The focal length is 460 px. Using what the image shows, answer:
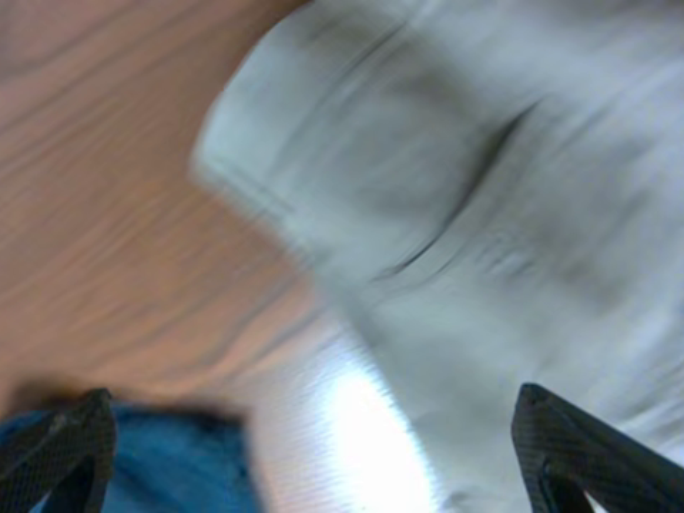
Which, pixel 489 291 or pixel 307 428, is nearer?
pixel 489 291

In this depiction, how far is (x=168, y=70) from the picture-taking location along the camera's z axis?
0.867ft

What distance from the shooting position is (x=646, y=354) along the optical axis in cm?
20.8

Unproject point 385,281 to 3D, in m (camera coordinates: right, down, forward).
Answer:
(0.019, 0.011, 0.209)

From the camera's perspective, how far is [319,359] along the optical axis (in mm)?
288

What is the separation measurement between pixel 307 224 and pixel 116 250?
6.52 inches

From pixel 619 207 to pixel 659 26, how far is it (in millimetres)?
66

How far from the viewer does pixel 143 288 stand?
306 millimetres

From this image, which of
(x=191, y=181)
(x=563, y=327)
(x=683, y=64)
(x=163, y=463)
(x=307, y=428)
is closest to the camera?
(x=683, y=64)

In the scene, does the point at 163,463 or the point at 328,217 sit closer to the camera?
the point at 328,217

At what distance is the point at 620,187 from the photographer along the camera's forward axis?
0.19 m

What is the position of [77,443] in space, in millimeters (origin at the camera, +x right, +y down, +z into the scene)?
(-47, 33, 79)

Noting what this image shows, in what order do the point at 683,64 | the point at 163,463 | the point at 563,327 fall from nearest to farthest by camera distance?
the point at 683,64, the point at 563,327, the point at 163,463

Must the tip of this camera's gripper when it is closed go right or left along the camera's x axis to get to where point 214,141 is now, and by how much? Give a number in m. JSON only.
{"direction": "left", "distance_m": 0.051}

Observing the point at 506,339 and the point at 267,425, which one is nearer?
the point at 506,339

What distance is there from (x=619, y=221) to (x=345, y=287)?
0.415 ft

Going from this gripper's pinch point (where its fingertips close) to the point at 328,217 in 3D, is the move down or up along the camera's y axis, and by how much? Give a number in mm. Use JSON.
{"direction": "up", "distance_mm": 51}

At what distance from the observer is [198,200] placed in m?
0.28

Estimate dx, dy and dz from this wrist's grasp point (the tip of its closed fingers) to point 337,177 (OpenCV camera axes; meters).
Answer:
(0.004, -0.067, 0.097)

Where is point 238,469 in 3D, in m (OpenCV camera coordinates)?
(-0.073, 0.150, 0.322)

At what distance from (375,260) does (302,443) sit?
0.543 ft

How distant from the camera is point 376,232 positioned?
195mm

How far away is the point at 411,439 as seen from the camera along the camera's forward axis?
26.3 cm

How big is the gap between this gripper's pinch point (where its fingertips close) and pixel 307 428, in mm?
223

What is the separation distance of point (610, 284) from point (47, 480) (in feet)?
0.66

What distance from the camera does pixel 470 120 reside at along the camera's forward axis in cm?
19.5

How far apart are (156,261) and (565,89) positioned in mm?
249
